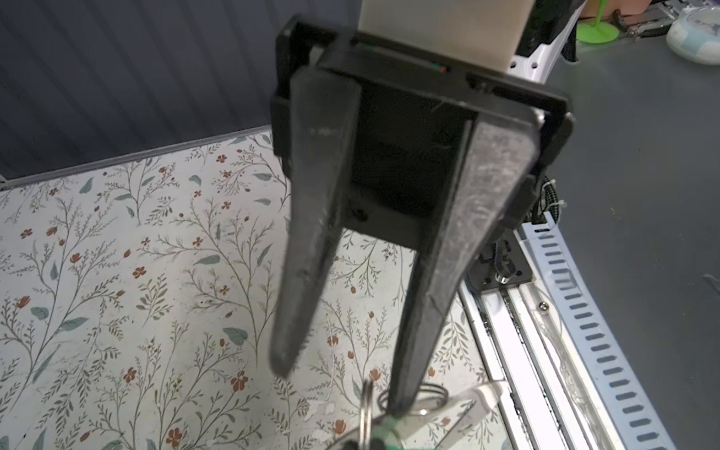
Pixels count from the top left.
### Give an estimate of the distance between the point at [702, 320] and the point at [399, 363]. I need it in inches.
Best guess: 17.0 in.

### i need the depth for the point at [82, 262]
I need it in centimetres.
49.8 cm or so.

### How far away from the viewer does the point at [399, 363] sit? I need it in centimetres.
It's about 9.3 cm away.

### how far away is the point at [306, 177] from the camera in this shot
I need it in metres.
Estimated at 0.104 m.

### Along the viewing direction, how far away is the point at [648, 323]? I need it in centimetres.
Close to 36.8 cm.

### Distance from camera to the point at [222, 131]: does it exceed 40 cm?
yes

